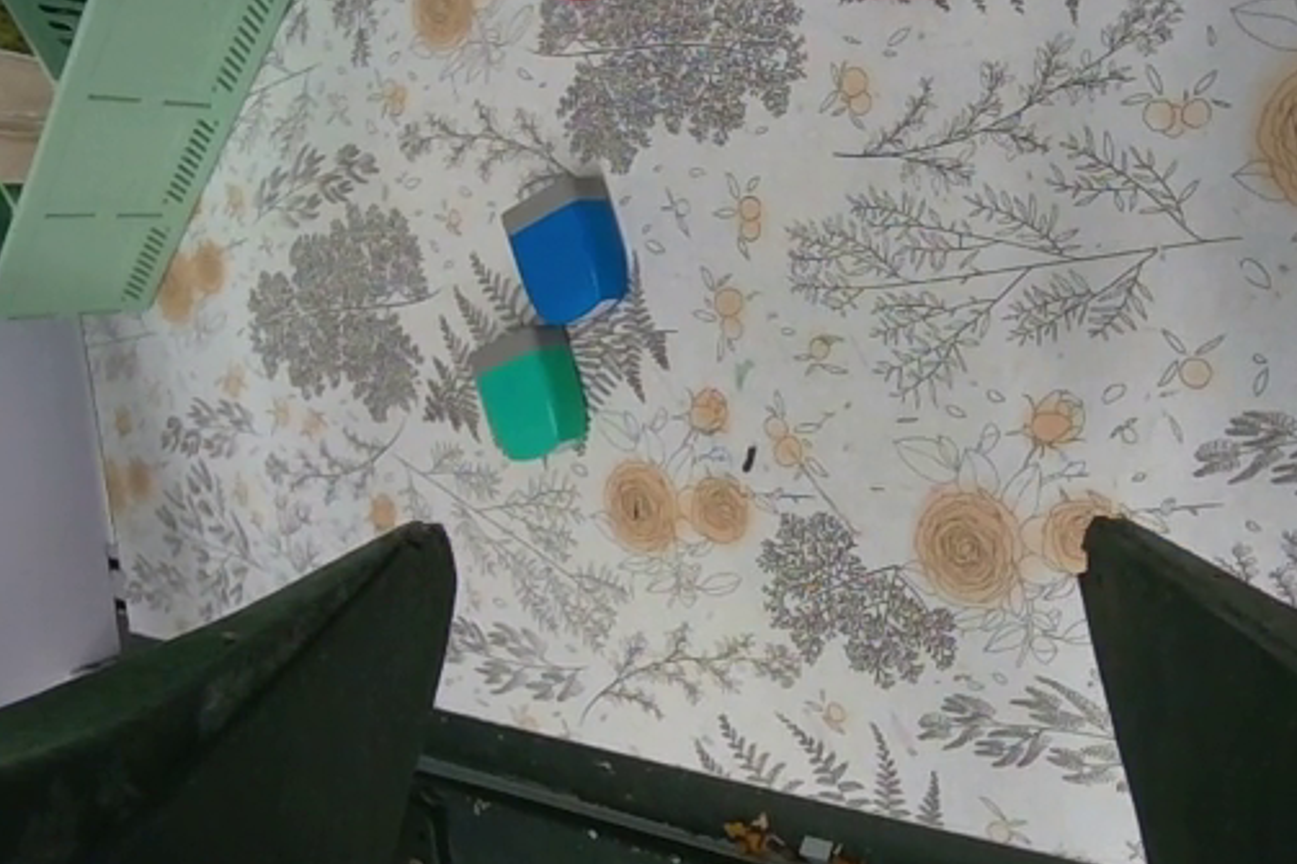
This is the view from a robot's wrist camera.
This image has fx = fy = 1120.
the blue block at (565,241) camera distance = 17.3 inches.
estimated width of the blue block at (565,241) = 1.8 inches.
